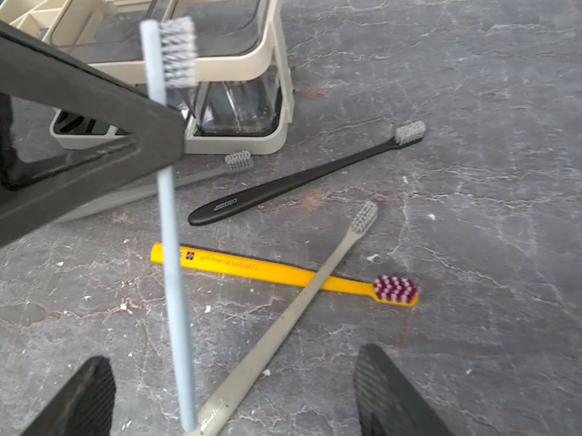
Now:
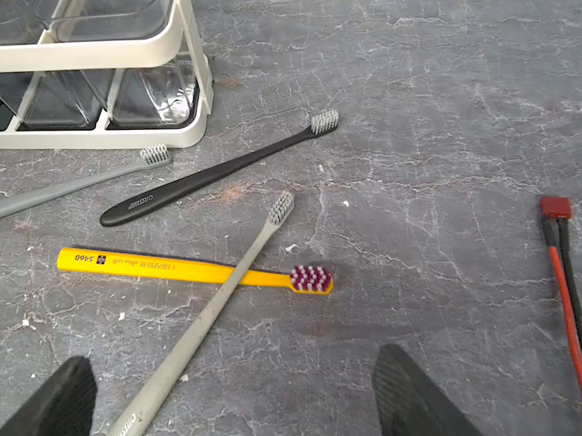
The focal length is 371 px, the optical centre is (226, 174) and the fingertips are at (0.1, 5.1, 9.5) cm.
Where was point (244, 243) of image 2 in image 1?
[325, 249]
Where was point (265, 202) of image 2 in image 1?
[346, 210]
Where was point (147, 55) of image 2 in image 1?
[242, 70]
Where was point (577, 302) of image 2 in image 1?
out of view
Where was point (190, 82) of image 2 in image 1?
[272, 92]
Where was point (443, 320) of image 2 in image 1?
[540, 344]
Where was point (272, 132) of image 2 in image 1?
[354, 142]
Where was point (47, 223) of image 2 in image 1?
[141, 219]
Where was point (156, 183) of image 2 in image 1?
[239, 187]
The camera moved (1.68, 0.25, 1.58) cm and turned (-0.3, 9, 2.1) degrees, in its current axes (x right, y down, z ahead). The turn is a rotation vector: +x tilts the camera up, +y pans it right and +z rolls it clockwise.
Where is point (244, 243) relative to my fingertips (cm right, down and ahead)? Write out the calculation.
Match in image 1: (325, 249)
Lens distortion: small
Corrected for the turn = (325, 249) rotated by (0.3, -9, -2.1) degrees = (267, 242)
Parallax in x = 267 - 244 = 23 px
Pixels from centre = 267 - 226 = 41 px
Depth = (focal length * move right - pixels from centre * move ahead) / parallax = (371 * 1.68 - 41 * 1.58) / 23 = (623.28 - 64.78) / 23 = 558.5 / 23 = 24.3 cm
Right of the camera ~ 1.2 cm
Down from the camera ~ 4.2 cm
From the fingertips = (right, down, depth) - fingertips = (1.2, 4.2, 24.3) - (0.1, 5.1, 9.5) = (1.1, -0.9, 14.8) cm
Would closing now pinch that exact spot? no
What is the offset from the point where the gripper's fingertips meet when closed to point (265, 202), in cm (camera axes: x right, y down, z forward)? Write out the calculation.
Match in image 1: (346, 210)
Lens distortion: small
Corrected for the turn = (346, 210) rotated by (0.3, -9, -2.1) degrees = (285, 204)
Parallax in x = 285 - 265 = 20 px
Pixels from centre = 285 - 226 = 59 px
Depth = (focal length * move right - pixels from centre * move ahead) / parallax = (371 * 1.68 - 59 * 1.58) / 20 = (623.28 - 93.22) / 20 = 530.06 / 20 = 26.5 cm
Right of the camera = (x - centre x) * depth / focal length = (265 - 226) * 26.5 / 371 = 2.8 cm
Down from the camera = (y - centre y) * depth / focal length = (202 - 174) * 26.5 / 371 = 2.0 cm
From the fingertips = (right, down, depth) - fingertips = (2.8, 2.0, 26.5) - (0.1, 5.1, 9.5) = (2.7, -3.1, 17.0) cm
Would closing now pinch that exact spot? no
